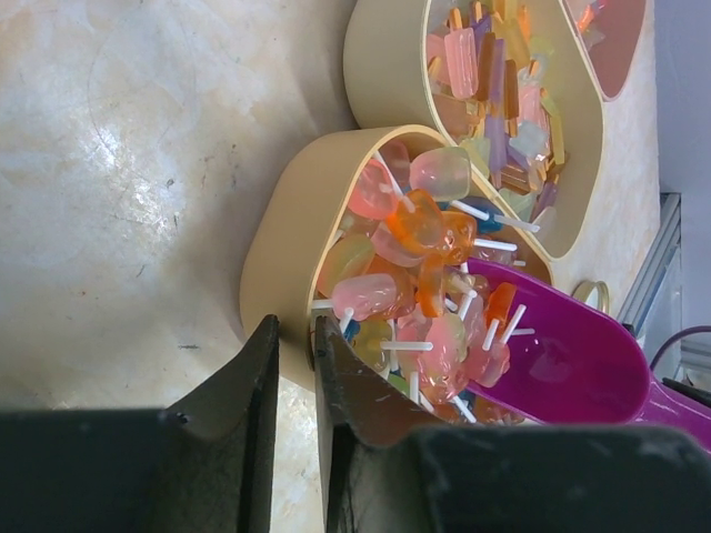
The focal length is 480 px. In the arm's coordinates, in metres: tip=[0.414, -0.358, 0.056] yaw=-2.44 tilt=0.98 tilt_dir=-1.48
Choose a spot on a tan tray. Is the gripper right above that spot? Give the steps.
Tan tray: pixel (320, 172)
Going straight down, the gripper lands at: (234, 310)
Error right in the picture ≈ 0.014 m
Error up in the picture ≈ 0.049 m
Picture right, in the arm's axes = (cos(yaw), sin(yaw)) = (cos(-2.44), sin(-2.44)) = (-0.764, -0.645)
Picture up, in the arm's axes = (-sin(yaw), cos(yaw)) = (0.645, -0.764)
Move = error right · picture right + error up · picture up = 0.014 · (-0.764, -0.645) + 0.049 · (0.645, -0.764) = (0.021, -0.046) m
New position = tip + move = (0.414, -0.358) + (0.021, -0.046) = (0.435, -0.404) m
Distance to move = √(0.021² + (-0.046)²) = 0.051 m
Lined up (within 0.02 m)? 0.051 ≥ 0.02, so no
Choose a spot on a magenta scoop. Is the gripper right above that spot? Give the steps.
Magenta scoop: pixel (579, 380)
Going straight down, the gripper lands at: (234, 310)
Error right in the picture ≈ 0.142 m
Error up in the picture ≈ -0.041 m
Picture right, in the arm's axes = (cos(yaw), sin(yaw)) = (cos(-2.44), sin(-2.44)) = (-0.764, -0.645)
Picture up, in the arm's axes = (-sin(yaw), cos(yaw)) = (0.645, -0.764)
Move = error right · picture right + error up · picture up = 0.142 · (-0.764, -0.645) + (-0.041) · (0.645, -0.764) = (-0.135, -0.060) m
New position = tip + move = (0.414, -0.358) + (-0.135, -0.060) = (0.279, -0.418) m
Distance to move = √((-0.135)² + (-0.060)²) = 0.148 m
Lined up (within 0.02 m)? 0.148 ≥ 0.02, so no
